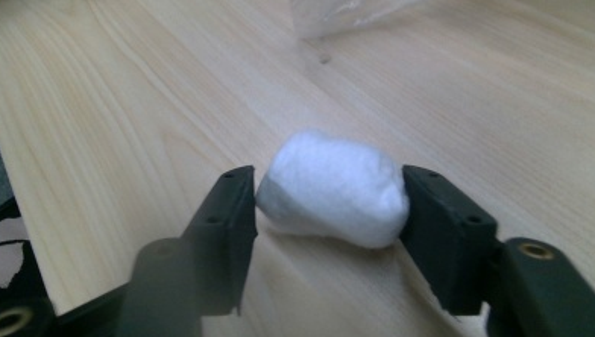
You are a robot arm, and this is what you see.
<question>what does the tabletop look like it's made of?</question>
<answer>light wood or wood-look laminate</answer>
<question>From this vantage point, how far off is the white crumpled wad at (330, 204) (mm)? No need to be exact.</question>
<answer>~86mm</answer>
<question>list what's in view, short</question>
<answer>white soft-looking lump, black gripper fingers, wood-grain tabletop, bit of clear plastic</answer>
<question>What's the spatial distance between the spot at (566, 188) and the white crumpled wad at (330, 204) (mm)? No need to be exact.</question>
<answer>~87mm</answer>
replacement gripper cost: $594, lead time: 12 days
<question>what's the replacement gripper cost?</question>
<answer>The replacement gripper costs $594.</answer>
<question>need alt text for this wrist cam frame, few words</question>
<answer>Robot gripper closing on a white lump</answer>
